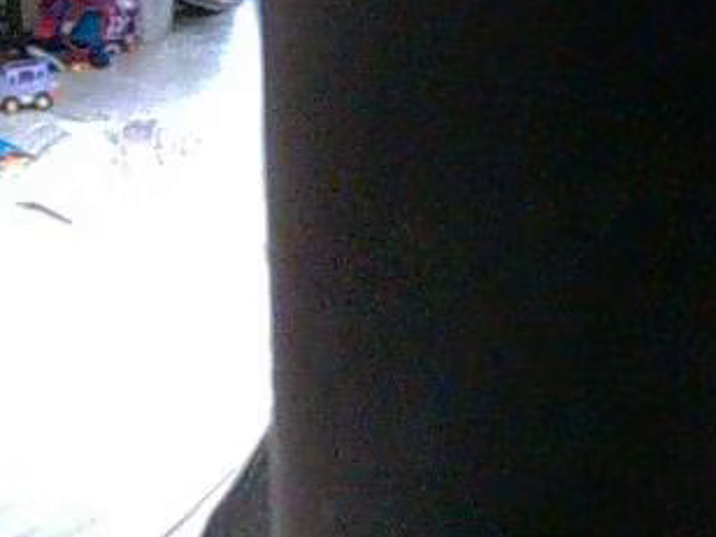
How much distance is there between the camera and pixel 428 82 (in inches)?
2.46

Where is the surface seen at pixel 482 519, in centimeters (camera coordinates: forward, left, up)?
(7.0, -0.9, -1.9)

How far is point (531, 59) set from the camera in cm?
6.1

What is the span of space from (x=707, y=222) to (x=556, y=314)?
1.1 cm

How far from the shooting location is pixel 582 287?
0.063 metres

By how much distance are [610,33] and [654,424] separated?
0.027m

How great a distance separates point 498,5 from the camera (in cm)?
6.0

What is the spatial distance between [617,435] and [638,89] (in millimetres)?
24

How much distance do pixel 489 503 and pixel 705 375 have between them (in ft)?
0.059

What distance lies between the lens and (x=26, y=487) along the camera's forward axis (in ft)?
4.217

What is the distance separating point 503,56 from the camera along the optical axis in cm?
6.1

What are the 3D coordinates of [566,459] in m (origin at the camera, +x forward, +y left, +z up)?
(0.068, -0.015, -0.014)

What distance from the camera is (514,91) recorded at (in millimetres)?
61

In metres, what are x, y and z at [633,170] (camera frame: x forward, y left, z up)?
(0.060, -0.018, 0.006)

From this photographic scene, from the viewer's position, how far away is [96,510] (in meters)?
1.251

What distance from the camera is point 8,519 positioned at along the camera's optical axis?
1.229 m
